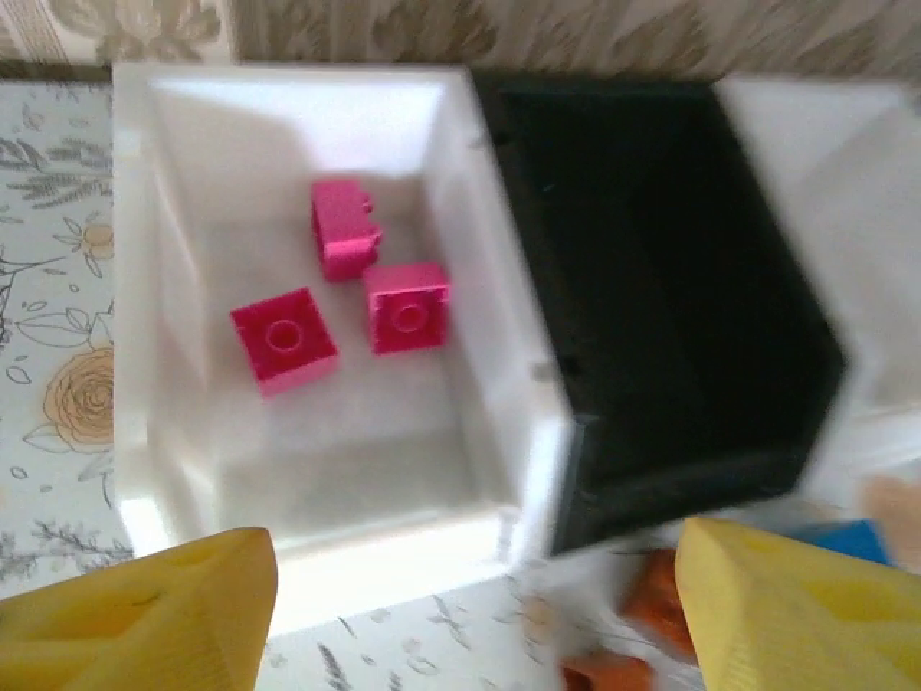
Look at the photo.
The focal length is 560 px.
left or right: gripper position relative to the pink brick near (x=282, y=331) in the image?
Answer:
Right
Along the horizontal axis, is the magenta brick near (x=347, y=236) right of the end effector? Answer yes or no.
Answer:
No
Advancing 20 centimetres: do the gripper fingertips pass the pink brick near (x=282, y=331)? Answer yes or no.
Answer:
Yes
